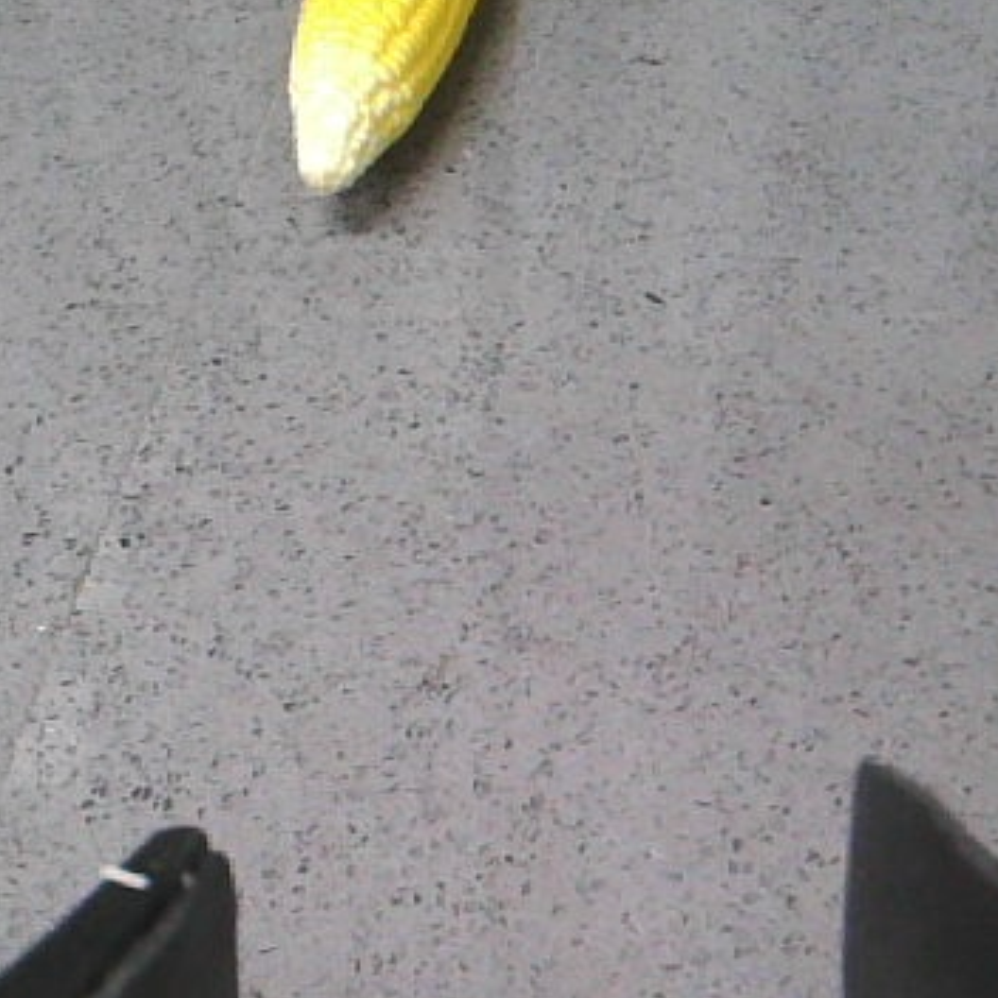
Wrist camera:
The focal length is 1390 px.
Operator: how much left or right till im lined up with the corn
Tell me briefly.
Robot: Maybe 41 mm to the left.
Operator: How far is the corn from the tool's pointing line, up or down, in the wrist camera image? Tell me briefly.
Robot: Around 69 mm up, I think.
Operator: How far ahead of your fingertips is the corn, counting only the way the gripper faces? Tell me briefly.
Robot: Looks like 315 mm.
